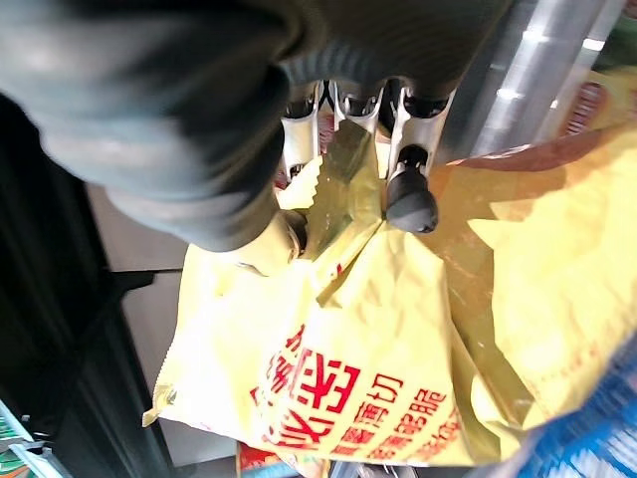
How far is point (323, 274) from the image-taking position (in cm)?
11.7

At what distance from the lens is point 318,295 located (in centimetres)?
11.4

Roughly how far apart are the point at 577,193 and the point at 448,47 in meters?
0.15

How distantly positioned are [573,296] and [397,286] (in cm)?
10.3

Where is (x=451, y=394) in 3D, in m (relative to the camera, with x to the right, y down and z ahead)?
(0.058, 0.055, 0.123)

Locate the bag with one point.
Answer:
(367, 369)

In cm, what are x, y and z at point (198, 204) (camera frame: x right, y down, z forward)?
(-2.1, -1.0, 6.2)

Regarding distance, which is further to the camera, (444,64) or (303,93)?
(303,93)

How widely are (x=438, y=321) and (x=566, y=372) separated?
79 mm

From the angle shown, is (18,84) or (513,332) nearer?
(18,84)

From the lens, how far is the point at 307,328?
4.56 inches

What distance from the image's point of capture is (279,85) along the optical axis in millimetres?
58

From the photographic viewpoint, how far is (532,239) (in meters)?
0.16

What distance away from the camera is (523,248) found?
163 mm

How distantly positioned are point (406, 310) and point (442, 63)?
82mm

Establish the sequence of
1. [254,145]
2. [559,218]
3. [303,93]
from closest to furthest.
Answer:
[254,145] → [303,93] → [559,218]

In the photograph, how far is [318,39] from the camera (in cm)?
6.0

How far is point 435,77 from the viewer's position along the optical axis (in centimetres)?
8.1
